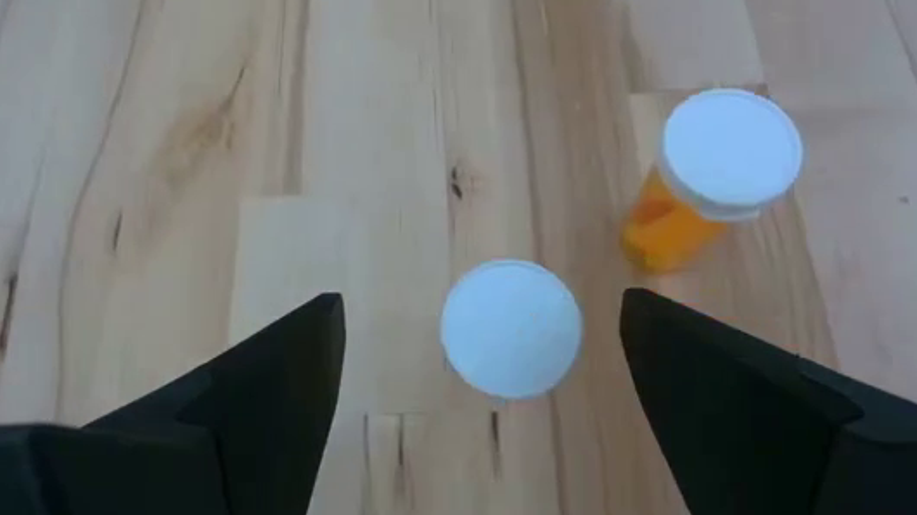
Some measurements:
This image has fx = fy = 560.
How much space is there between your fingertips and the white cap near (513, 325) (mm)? 9 millimeters.
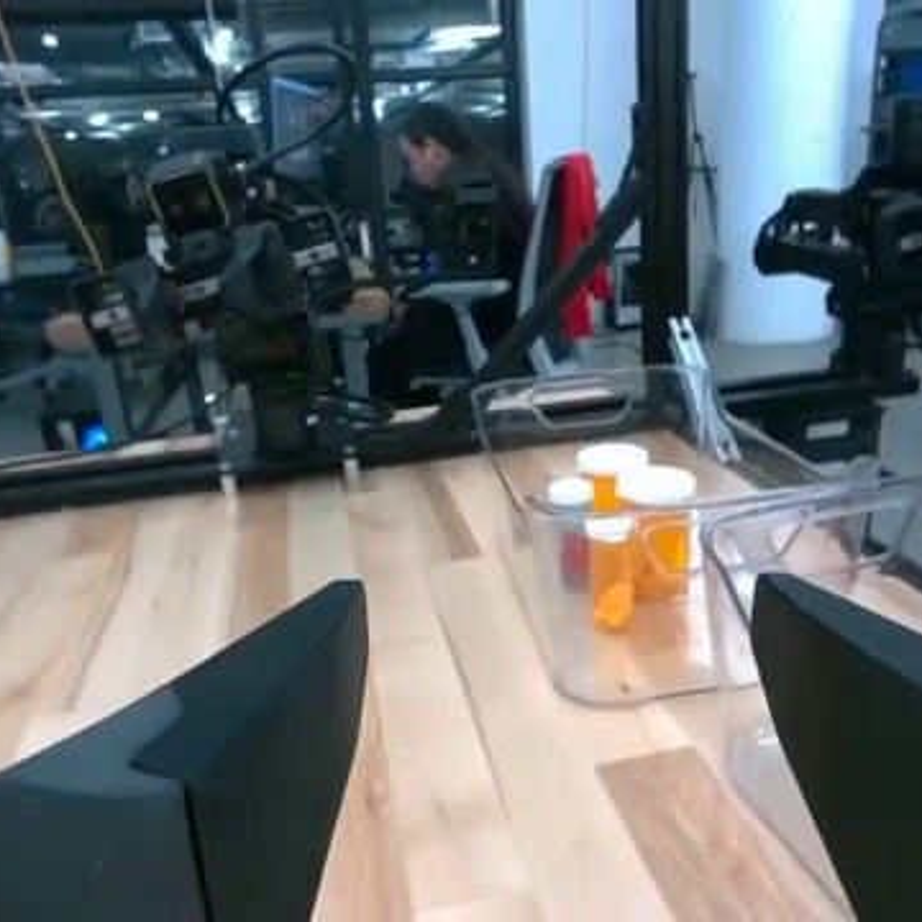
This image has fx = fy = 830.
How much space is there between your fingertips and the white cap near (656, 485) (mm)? 381 millimeters.
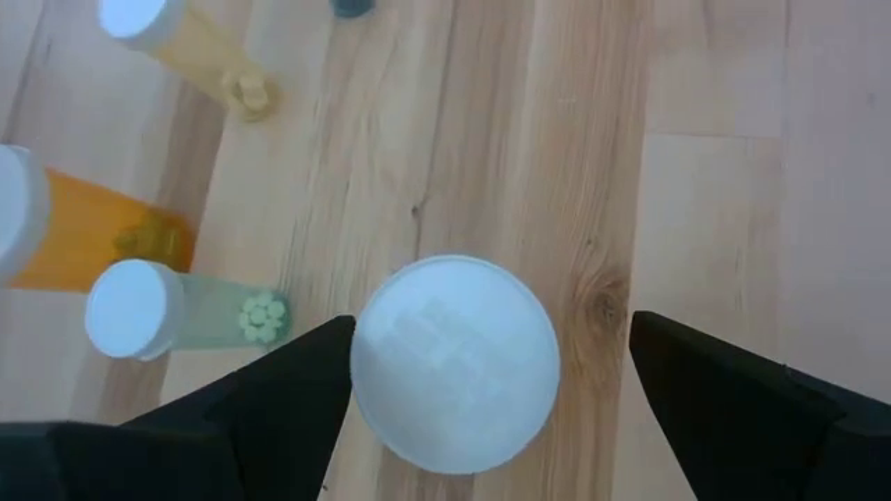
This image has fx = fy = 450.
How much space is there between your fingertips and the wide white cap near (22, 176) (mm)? 142 millimeters.
